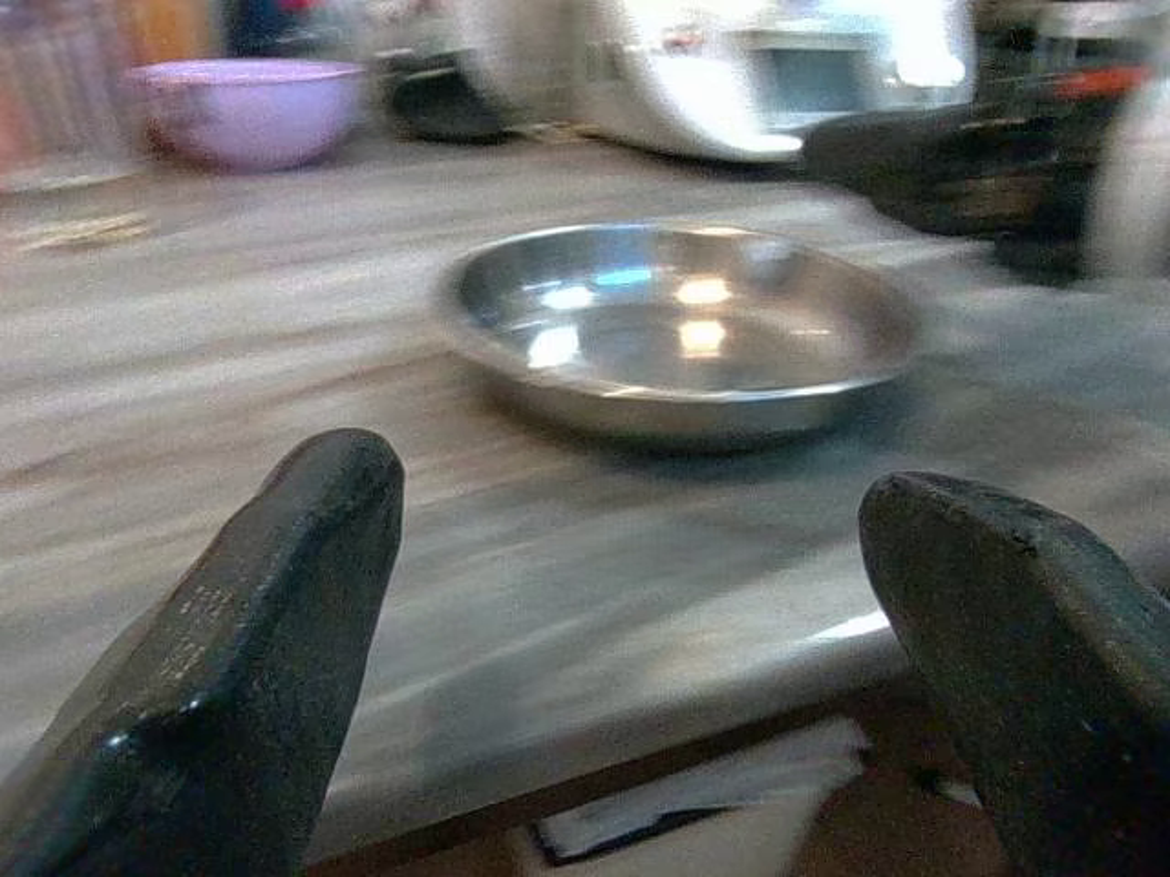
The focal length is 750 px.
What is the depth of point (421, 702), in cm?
12.8
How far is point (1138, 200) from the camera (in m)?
0.200
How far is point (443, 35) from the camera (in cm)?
62.8
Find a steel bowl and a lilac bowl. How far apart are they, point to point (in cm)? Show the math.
Steel bowl: at (713, 338), depth ≈ 26.2 cm
Lilac bowl: at (238, 114), depth ≈ 47.4 cm
Offset across the image ≈ 32.0 cm
Depth offset = 47.4 - 26.2 = 21.2 cm
Distance = √(offset across the image² + depth offset²) = √(32.0² + 21.2²) = 38.4 cm
